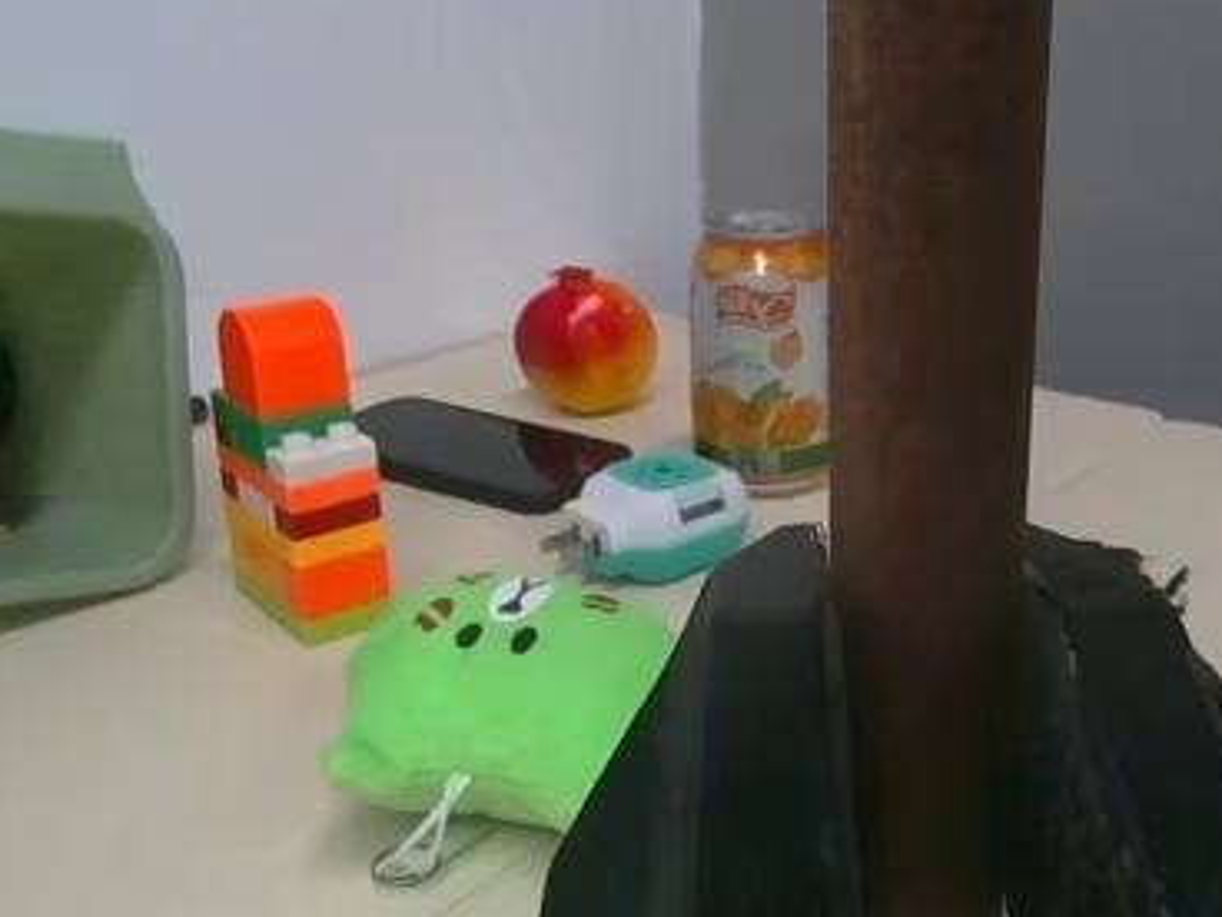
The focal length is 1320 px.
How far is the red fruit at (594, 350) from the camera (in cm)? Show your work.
Real span: about 7.3 cm
Endpoints: (539, 295), (640, 396)
Apparent span = sqrt((640 - 539)^2 + (396 - 295)^2) = 143 px
Distance = focal length * real span / apparent span = 1320 * 7.3 / 143 = 67.4 cm
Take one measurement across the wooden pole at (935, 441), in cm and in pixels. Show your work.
Real span: about 1.2 cm
Endpoints: (835, 441), (1027, 441)
Apparent span = 1027 - 835 = 192 px
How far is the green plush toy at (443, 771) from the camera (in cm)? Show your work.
Real span: about 9.1 cm
Endpoints: (381, 877), (556, 579)
Apparent span = sqrt((556 - 381)^2 + (877 - 579)^2) = 346 px
Distance = focal length * real span / apparent span = 1320 * 9.1 / 346 = 34.7 cm
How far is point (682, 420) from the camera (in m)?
0.675
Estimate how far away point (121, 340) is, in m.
0.504
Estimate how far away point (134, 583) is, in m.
0.475
